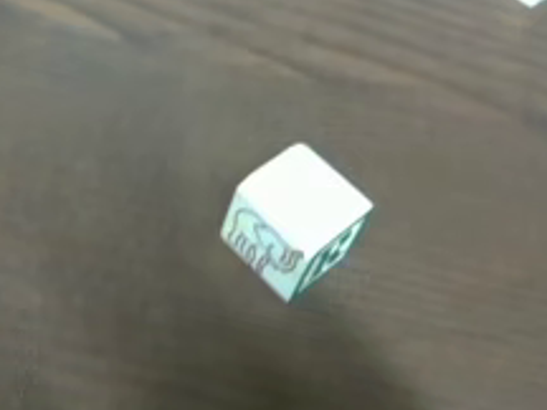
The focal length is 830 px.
the spot at pixel (502, 64) depth beyond the green-marked cube at (300, 218) (inches):
4.4
the spot at pixel (360, 322) z distance from camera (inches):
10.3
camera range to the spot at pixel (3, 94) (inches):
10.8
viewer distance to the spot at pixel (72, 6) (inches):
12.1
closer one (the spot at pixel (44, 69), the spot at pixel (310, 239)):
spot at pixel (310, 239)
depth reading for the spot at pixel (507, 259) (inches):
11.4
the spot at pixel (3, 94) to the spot at pixel (310, 239) dist (inches):
4.7
